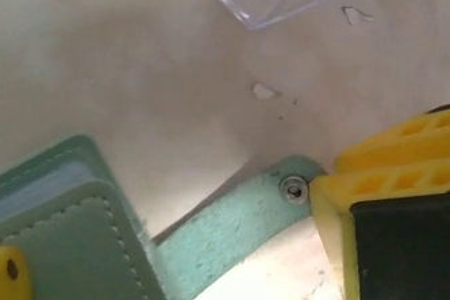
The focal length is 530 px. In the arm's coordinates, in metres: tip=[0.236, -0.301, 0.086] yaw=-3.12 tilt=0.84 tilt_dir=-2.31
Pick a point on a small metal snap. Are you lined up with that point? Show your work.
Small metal snap: pixel (291, 187)
Going straight down, the gripper lands at: (133, 227)
Offset right in the picture ≈ 0.055 m
Offset up in the picture ≈ 0.010 m
Picture right, in the arm's axes = (cos(yaw), sin(yaw)) = (cos(-3.12), sin(-3.12)) = (-1.000, -0.022)
Picture up, in the arm's axes = (-sin(yaw), cos(yaw)) = (0.022, -1.000)
Move = offset right × picture right + offset up × picture up = 0.055 × (-1.000, -0.022) + 0.010 × (0.022, -1.000) = (-0.055, -0.011) m
Target = tip + move = (0.236, -0.301) + (-0.055, -0.011) = (0.181, -0.312) m
Length of the move = √((-0.055)² + (-0.011)²) = 0.056 m
Lined up (within 0.02 m)? 0.056 ≥ 0.02, so no
